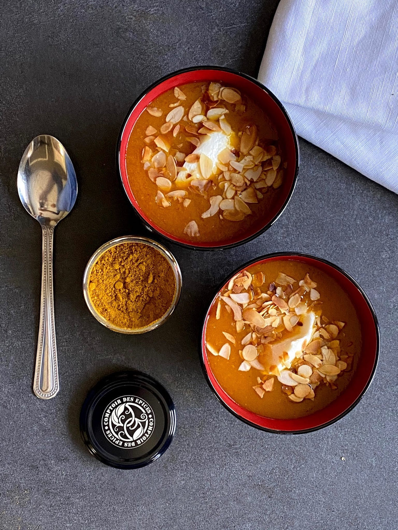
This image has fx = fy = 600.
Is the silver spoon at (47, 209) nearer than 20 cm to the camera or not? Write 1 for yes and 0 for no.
0

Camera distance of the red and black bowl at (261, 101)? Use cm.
It's about 40.0 cm away.

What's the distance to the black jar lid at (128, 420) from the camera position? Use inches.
Depth: 17.4 in.

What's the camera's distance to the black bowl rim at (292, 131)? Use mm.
Its depth is about 386 mm.

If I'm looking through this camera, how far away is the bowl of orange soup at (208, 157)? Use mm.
396 mm, roughly.

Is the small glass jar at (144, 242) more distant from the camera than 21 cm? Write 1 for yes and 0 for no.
1

